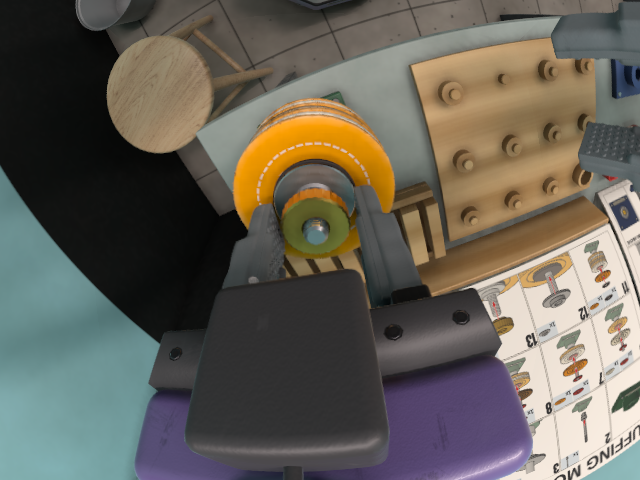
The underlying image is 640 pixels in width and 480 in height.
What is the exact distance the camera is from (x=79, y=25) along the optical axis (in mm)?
558

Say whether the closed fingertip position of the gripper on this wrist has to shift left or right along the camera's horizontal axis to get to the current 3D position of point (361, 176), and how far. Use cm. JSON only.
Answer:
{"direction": "right", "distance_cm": 2.6}

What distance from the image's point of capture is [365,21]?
31.08 inches

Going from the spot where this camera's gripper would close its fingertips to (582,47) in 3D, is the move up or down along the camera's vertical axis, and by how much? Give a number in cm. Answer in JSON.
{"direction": "up", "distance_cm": 5.2}

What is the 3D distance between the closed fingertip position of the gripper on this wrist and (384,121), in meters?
0.145

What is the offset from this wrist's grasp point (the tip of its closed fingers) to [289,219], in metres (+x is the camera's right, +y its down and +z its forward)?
(-0.014, 0.003, -0.015)

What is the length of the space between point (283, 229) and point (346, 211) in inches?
1.31

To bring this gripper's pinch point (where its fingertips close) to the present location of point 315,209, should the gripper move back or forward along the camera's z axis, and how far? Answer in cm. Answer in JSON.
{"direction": "back", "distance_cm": 1.8}

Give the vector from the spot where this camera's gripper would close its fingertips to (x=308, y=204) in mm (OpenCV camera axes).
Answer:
(-4, -4, -20)

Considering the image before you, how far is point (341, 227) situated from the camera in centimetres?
14.7

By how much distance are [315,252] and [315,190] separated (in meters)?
0.035

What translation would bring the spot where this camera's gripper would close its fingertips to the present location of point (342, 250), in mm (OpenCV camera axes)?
(17, 20, 41)

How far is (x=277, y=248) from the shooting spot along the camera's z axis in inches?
5.68

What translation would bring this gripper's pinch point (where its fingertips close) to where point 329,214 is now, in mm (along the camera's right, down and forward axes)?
(6, 1, -16)

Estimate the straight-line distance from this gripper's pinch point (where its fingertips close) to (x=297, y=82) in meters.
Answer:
0.140

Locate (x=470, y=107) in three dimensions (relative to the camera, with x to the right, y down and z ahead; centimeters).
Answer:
(14.2, -12.5, 22.8)

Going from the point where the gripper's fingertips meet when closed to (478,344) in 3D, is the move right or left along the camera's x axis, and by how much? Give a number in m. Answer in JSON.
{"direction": "right", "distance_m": 0.039}

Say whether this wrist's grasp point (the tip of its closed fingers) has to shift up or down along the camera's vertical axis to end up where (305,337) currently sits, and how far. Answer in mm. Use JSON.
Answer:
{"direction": "down", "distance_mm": 29}

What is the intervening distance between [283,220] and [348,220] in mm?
33

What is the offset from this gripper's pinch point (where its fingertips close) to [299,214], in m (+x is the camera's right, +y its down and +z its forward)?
(-0.008, 0.001, -0.017)
